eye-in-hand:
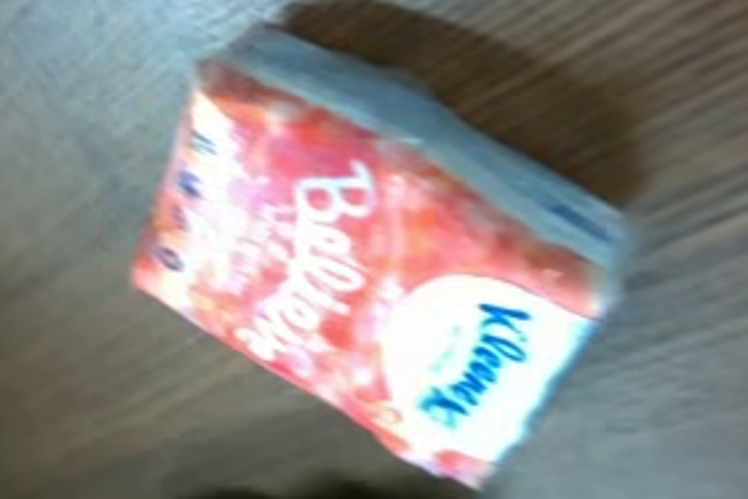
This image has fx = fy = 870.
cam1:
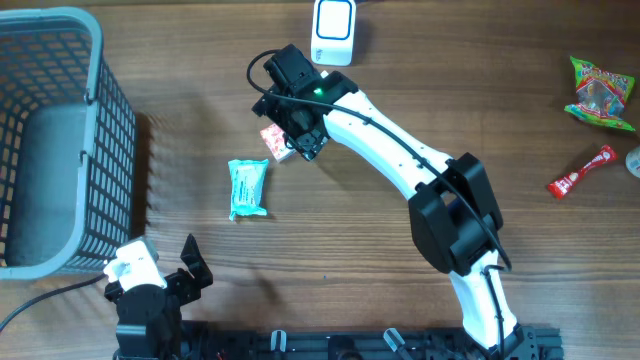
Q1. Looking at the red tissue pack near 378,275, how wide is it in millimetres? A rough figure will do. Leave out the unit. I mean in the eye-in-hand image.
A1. 71

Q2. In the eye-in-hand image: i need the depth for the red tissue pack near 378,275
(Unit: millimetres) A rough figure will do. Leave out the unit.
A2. 137

